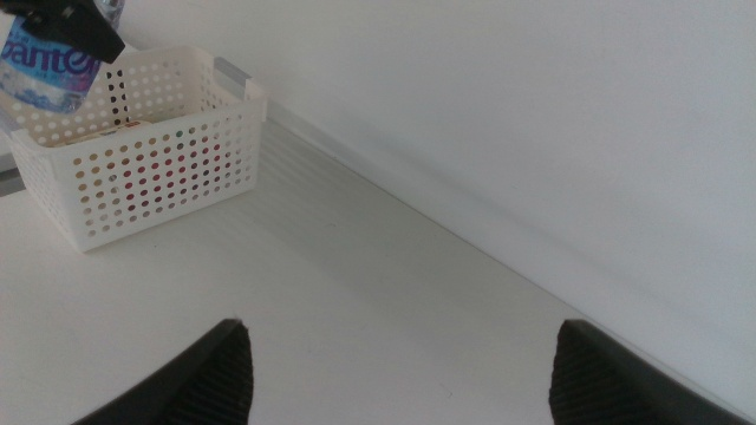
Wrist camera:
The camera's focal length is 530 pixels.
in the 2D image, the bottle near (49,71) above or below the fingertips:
above
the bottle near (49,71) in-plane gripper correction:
26.1 centimetres to the left; 3.0 centimetres up
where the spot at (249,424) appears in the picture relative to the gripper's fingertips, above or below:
below
